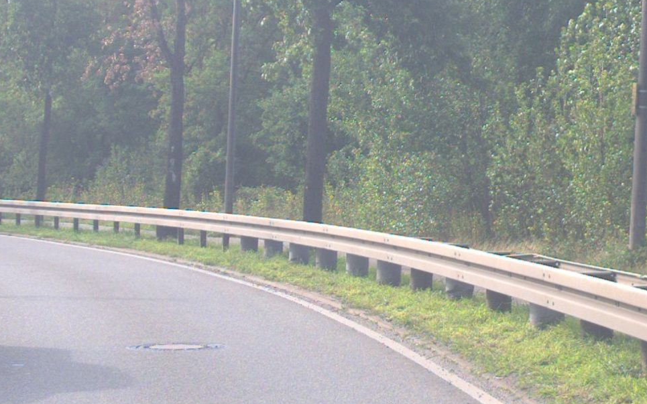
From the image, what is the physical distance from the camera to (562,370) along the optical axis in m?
15.5

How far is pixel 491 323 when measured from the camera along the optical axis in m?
19.4

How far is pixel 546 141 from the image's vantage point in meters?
46.1

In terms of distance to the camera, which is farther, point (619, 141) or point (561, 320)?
point (619, 141)

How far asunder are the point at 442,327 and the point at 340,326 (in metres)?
1.93

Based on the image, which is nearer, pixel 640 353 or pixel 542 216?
pixel 640 353

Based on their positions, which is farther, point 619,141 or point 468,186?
point 468,186

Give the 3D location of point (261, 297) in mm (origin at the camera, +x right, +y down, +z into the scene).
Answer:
(-715, 1089, 26410)

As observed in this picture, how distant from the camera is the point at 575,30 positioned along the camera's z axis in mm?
44503

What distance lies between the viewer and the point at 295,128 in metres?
72.4

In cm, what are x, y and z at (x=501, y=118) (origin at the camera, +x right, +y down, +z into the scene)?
(348, -163, 4473)

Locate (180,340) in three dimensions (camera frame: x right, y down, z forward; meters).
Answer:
(-1.23, 1.19, 19.87)

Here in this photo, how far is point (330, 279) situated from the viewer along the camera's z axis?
2764 centimetres

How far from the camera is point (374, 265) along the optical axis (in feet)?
92.5

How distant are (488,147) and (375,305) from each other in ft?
78.2

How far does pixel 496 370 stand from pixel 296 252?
17505 mm

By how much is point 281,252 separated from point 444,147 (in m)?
11.6

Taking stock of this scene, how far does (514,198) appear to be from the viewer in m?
42.8

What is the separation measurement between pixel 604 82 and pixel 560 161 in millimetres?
2559

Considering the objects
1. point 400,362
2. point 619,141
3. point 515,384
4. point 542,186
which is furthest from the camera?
point 542,186

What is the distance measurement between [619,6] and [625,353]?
2451cm

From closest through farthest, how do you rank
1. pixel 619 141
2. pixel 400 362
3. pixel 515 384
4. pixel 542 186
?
pixel 515 384 < pixel 400 362 < pixel 619 141 < pixel 542 186

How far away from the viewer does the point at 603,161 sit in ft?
127
